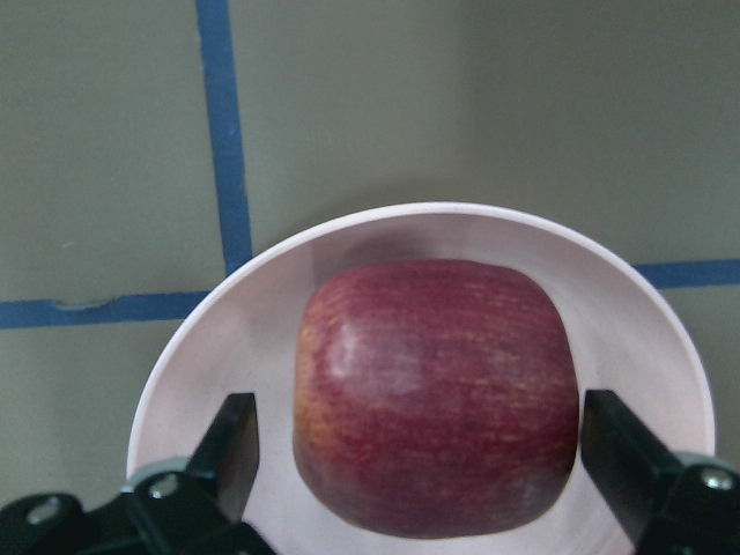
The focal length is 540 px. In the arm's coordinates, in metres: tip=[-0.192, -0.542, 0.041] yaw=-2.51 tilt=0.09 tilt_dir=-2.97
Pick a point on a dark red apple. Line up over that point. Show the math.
Dark red apple: pixel (435, 430)
Spot straight below the gripper: (418, 406)
Gap right in the image ≈ -0.002 m
Gap up in the image ≈ 0.016 m (as if seen from straight overhead; perspective puts the point's pixel below the landing spot)
Image right, in the arm's axes = (cos(yaw), sin(yaw)) = (cos(-2.51), sin(-2.51)) = (-0.807, -0.590)
Image up, in the arm's axes = (-sin(yaw), cos(yaw)) = (0.590, -0.807)
Move = gap right × image right + gap up × image up = -0.002 × (-0.807, -0.590) + 0.016 × (0.590, -0.807) = (0.011, -0.012) m
Target = tip + move = (-0.192, -0.542) + (0.011, -0.012) = (-0.181, -0.554) m
Distance to move = √(0.011² + (-0.012)²) = 0.016 m
Lined up before moving (within 0.02 m)? 0.016 < 0.02, so yes
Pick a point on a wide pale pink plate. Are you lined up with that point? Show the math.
Wide pale pink plate: pixel (235, 346)
Spot straight below the gripper: (418, 406)
Gap right in the image ≈ -0.058 m
Gap up in the image ≈ 0.011 m
Image right, in the arm's axes = (cos(yaw), sin(yaw)) = (cos(-2.51), sin(-2.51)) = (-0.807, -0.590)
Image up, in the arm's axes = (-sin(yaw), cos(yaw)) = (0.590, -0.807)
Move = gap right × image right + gap up × image up = -0.058 × (-0.807, -0.590) + 0.011 × (0.590, -0.807) = (0.053, 0.025) m
Target = tip + move = (-0.192, -0.542) + (0.053, 0.025) = (-0.139, -0.517) m
Distance to move = √(0.053² + 0.025²) = 0.059 m
Lined up (within 0.02 m)? 0.059 ≥ 0.02, so no
